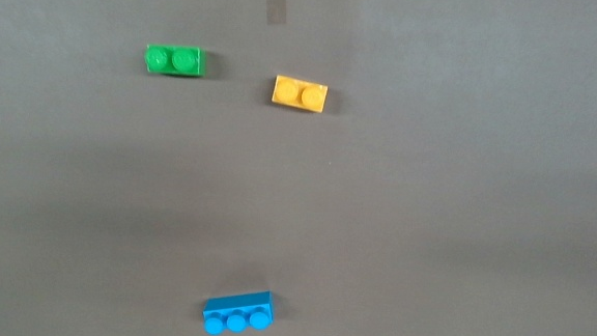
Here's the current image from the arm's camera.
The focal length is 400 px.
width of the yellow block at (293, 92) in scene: 3 cm
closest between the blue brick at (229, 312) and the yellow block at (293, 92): The yellow block
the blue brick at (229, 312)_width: 5 cm
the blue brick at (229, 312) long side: 9 cm
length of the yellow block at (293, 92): 6 cm
